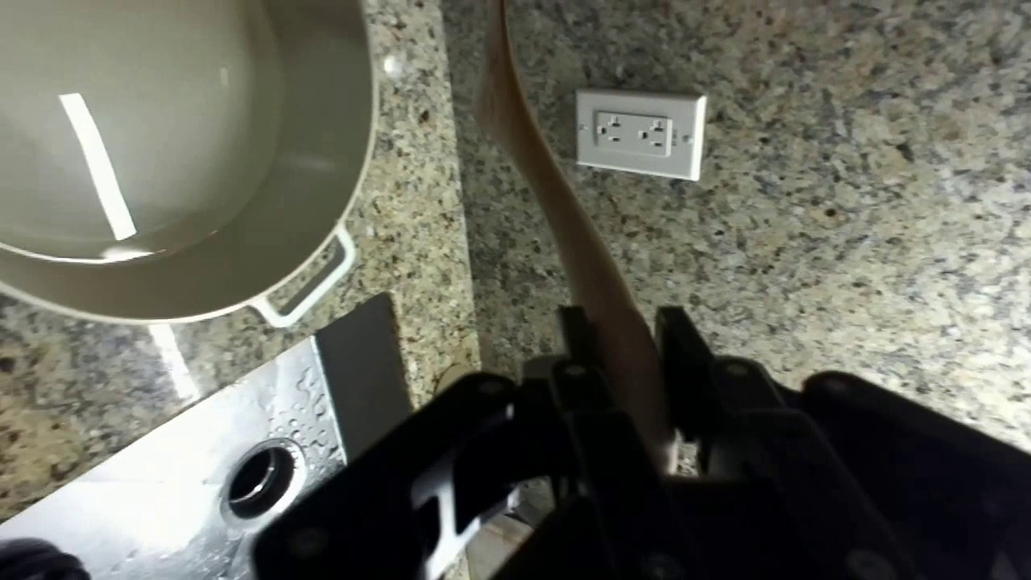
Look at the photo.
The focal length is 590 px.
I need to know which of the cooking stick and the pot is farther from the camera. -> The pot is farther.
